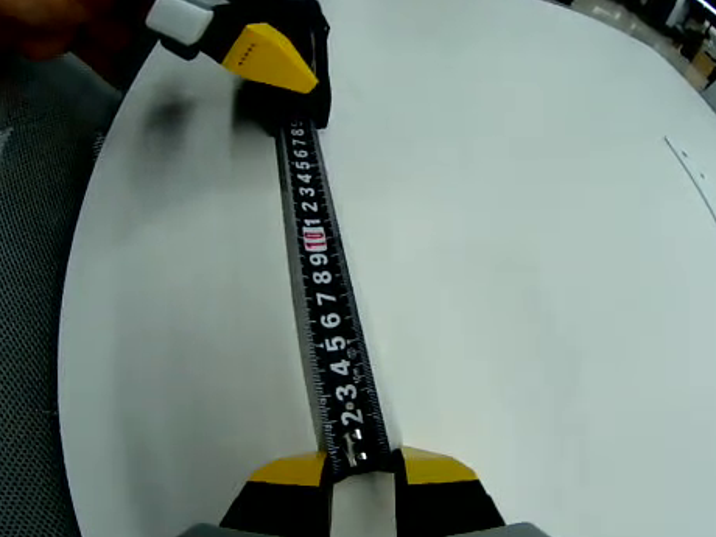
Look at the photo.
Q: Camera-to-blade located at 321,302 range?
A: About 13.7 centimetres.
Q: What's the camera depth reading for point 385,347?
A: The camera is 14.2 centimetres from point 385,347.
Q: I want to know how far the case located at 318,50 is from the blade located at 321,302.
A: I'd say 14.2 centimetres.
Q: Depth reading at point 505,495?
A: It's 11.2 centimetres away.
Q: how far point 526,503 from point 477,234
A: I'd say 14.0 centimetres.
Q: So how far away from us is the case located at 318,50 in this picture?
A: That's 15.9 centimetres.
Q: Need depth of point 526,503 from the camera.
A: 10.9 centimetres.
